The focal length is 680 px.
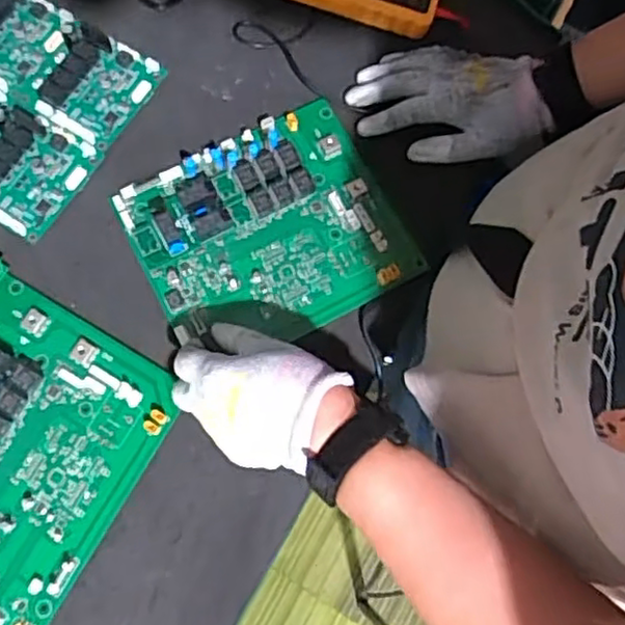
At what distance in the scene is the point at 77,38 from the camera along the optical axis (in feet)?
1.77

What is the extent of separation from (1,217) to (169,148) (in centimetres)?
14.5

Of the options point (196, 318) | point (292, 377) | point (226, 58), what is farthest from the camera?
point (226, 58)

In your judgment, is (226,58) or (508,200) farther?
(226,58)

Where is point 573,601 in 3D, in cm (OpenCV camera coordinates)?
(12.9, 14.3, 36.6)

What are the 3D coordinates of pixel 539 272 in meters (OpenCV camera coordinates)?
(0.119, -0.023, 0.374)

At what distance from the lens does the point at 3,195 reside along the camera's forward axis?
1.695 ft

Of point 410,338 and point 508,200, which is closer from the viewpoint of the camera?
point 508,200

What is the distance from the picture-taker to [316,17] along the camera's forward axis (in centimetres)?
58.5

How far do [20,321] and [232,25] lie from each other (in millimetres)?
309

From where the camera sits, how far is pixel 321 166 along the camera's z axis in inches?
21.82

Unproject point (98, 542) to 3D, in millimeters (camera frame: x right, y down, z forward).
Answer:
(-152, 159, 477)

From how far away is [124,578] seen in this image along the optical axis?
478mm

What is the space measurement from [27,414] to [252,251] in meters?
0.21

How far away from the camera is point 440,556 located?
37.8cm

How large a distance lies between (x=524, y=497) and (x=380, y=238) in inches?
8.49

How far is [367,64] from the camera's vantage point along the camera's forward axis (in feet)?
1.91

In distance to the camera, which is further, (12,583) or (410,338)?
(410,338)

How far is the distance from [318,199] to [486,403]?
0.22m

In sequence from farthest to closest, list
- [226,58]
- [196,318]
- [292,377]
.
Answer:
[226,58] → [196,318] → [292,377]

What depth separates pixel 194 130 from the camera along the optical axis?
55.2 centimetres

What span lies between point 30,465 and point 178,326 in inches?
5.67

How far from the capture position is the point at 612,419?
0.26m
